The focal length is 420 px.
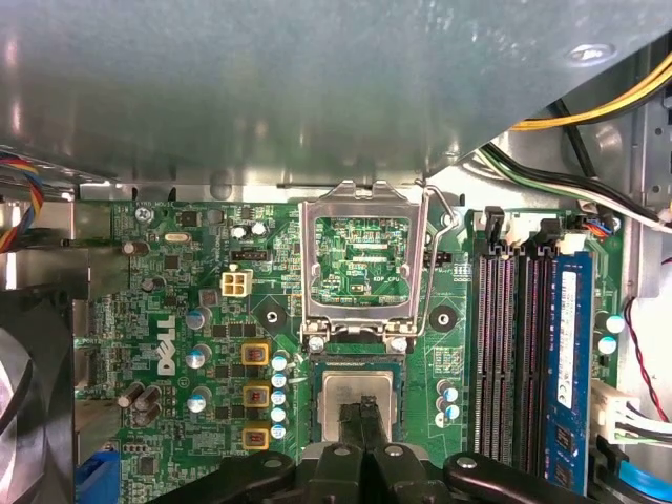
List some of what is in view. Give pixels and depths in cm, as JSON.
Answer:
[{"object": "fan", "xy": [26, 411], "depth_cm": 12.6}, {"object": "blue memory stick", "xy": [568, 347], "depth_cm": 16.3}, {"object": "green motherboard", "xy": [168, 314], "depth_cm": 18.2}, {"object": "cpu", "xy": [338, 395], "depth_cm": 17.7}]

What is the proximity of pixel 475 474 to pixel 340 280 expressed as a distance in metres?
0.102

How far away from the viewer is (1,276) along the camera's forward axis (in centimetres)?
14.9

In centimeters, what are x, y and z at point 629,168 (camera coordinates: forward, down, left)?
(19.3, -4.2, -13.8)

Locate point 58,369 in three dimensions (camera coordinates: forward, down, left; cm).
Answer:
(12.8, 3.5, 8.7)

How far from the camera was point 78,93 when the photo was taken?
71mm

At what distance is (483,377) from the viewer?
0.590 feet

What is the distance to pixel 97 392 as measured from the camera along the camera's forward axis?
18.1cm

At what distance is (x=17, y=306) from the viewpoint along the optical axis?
112 millimetres

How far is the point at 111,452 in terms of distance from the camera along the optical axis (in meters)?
0.181

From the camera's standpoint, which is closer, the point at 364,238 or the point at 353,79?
the point at 353,79

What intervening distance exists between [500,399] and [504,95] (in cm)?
15.1

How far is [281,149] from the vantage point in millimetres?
113

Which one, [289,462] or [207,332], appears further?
[207,332]

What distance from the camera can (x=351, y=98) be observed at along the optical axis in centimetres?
7.1

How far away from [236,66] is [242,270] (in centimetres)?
12.8

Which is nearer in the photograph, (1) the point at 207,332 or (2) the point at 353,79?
(2) the point at 353,79

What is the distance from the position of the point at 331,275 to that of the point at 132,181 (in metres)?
0.095
